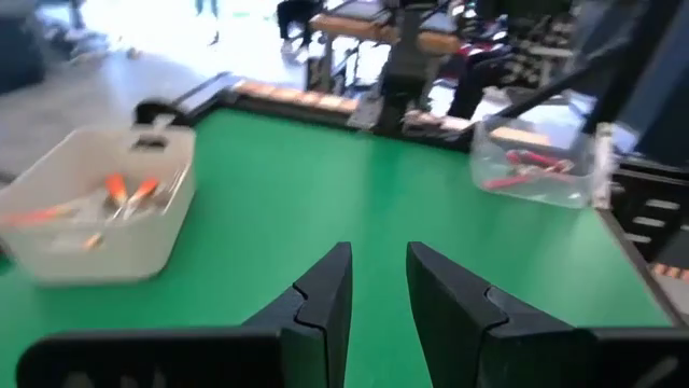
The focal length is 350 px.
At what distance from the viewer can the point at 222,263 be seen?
1.249 feet

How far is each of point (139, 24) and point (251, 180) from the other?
469.0cm

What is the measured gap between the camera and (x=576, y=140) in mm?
612

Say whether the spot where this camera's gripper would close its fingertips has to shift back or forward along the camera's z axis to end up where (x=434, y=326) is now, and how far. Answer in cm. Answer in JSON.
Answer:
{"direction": "back", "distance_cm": 2.8}

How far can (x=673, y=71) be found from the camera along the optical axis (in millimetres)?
2234

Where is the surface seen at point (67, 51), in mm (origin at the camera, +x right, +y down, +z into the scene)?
(-2679, -1392, 3291)

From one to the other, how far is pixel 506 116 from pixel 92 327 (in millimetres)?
661

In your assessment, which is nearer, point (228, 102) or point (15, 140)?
point (228, 102)

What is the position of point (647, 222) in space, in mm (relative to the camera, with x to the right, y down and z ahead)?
(578, 49, 666)

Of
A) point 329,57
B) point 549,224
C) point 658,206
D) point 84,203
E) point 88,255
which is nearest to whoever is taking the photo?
point 88,255

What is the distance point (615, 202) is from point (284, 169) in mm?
624

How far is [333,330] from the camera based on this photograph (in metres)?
0.065

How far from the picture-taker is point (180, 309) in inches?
12.92

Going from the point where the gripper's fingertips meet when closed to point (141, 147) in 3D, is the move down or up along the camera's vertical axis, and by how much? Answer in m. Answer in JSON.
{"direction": "up", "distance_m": 0.086}

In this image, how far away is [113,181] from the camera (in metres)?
0.452

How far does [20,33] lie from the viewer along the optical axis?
2.672 meters

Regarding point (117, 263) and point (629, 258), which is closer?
point (117, 263)

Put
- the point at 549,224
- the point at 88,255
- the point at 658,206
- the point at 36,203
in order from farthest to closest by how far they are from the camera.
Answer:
the point at 658,206 → the point at 549,224 → the point at 36,203 → the point at 88,255

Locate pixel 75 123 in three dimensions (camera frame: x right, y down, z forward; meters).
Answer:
(-1.850, -0.501, 2.344)

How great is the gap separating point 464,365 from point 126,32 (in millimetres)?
4988

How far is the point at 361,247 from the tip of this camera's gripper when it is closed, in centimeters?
32.1

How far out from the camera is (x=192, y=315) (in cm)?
32.5

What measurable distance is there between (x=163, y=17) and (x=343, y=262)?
5039mm

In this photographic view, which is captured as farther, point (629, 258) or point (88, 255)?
point (629, 258)

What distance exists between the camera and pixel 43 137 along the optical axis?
2.157m

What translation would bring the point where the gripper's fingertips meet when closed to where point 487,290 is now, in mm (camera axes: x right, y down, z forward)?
(19, 0, -37)

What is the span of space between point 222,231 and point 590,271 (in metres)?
0.461
